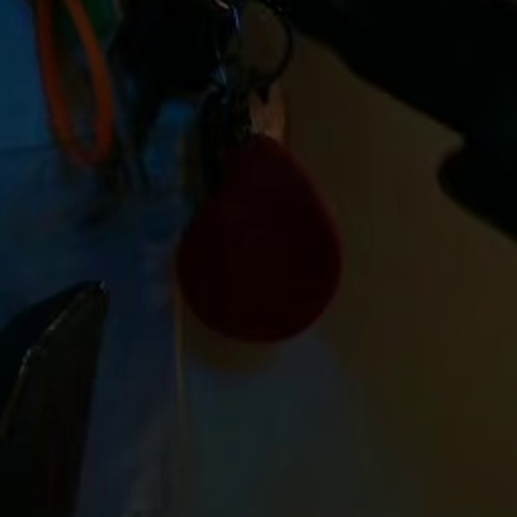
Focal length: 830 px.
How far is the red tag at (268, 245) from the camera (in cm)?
19.3
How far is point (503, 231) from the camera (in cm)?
15.8
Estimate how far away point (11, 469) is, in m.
0.076
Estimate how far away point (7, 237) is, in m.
0.158
